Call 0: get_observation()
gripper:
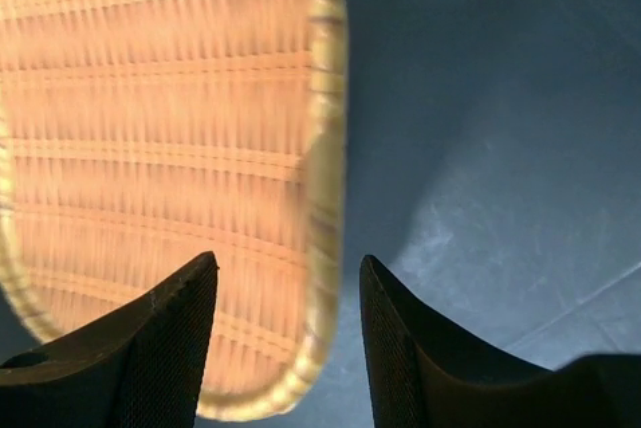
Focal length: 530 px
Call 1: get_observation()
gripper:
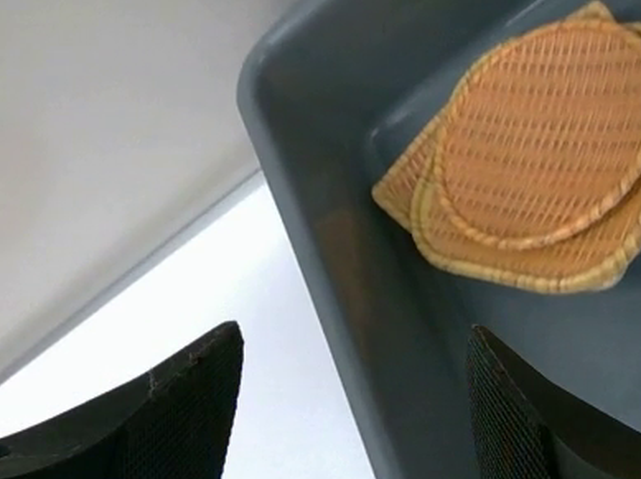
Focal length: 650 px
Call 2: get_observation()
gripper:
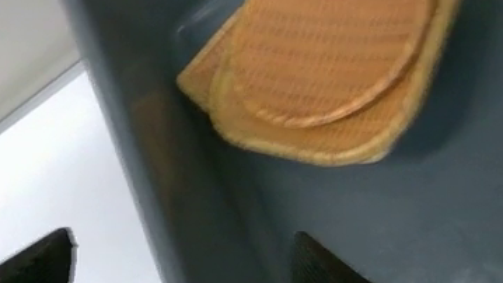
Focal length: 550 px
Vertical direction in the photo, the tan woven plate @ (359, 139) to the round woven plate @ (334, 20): up.
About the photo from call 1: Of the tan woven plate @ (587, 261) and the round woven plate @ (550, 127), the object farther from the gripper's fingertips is the round woven plate.
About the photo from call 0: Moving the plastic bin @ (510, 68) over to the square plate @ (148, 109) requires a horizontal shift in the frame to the left.
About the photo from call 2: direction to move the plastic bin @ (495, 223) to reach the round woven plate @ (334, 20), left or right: left
